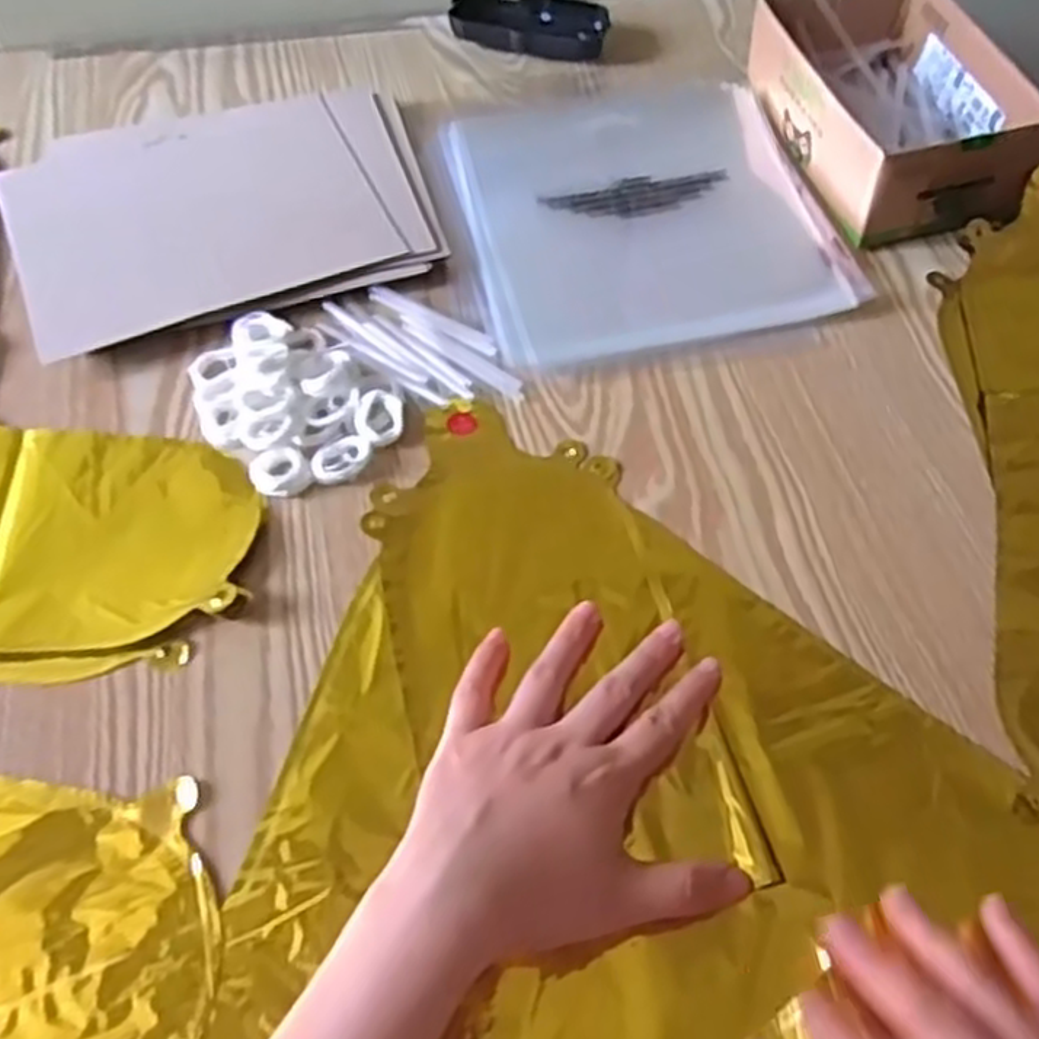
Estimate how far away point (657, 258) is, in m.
0.610
